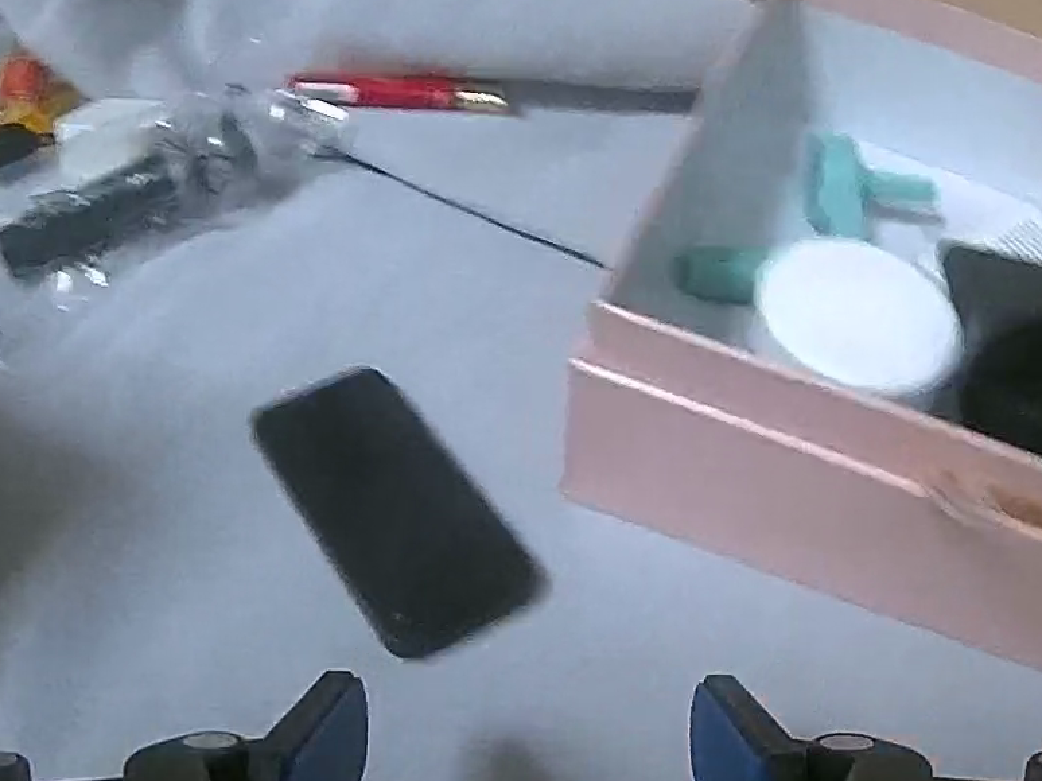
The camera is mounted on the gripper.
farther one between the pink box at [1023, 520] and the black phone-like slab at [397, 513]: black phone-like slab
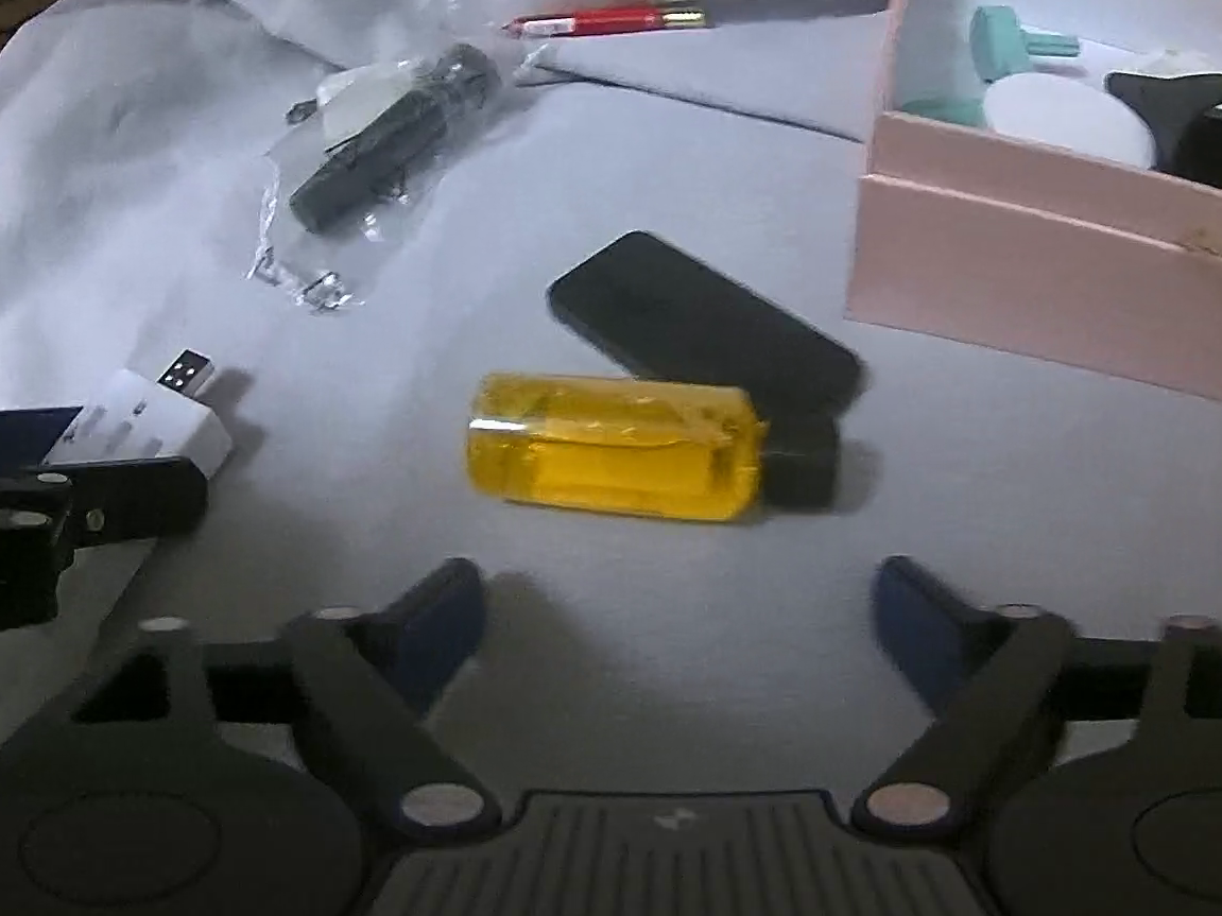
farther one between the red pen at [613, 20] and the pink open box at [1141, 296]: red pen
